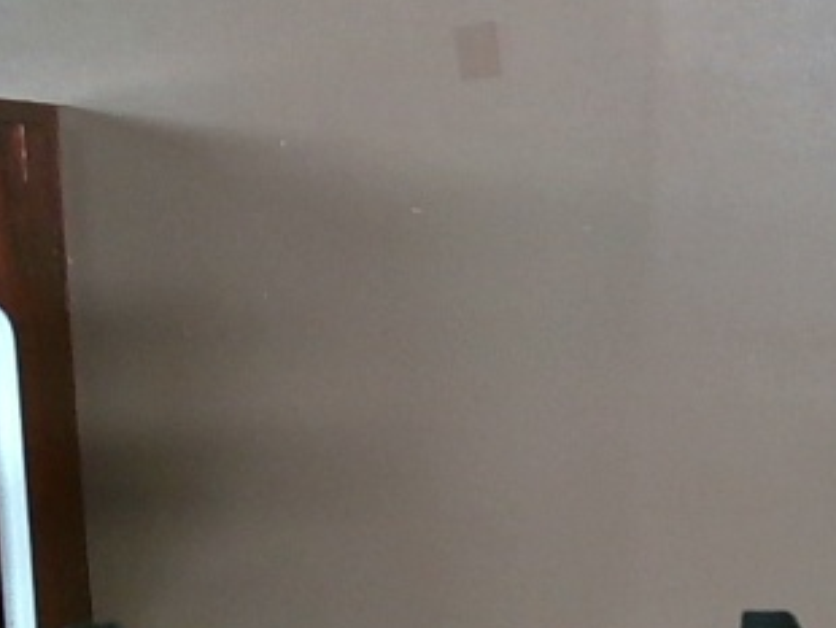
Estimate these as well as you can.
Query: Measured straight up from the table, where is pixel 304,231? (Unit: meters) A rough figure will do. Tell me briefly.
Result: It's 0.00 metres up.
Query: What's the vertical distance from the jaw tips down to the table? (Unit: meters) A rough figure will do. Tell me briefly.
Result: The tips are 0.43 metres up.
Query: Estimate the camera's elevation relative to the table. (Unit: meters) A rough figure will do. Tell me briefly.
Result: The camera is at 0.58 metres.
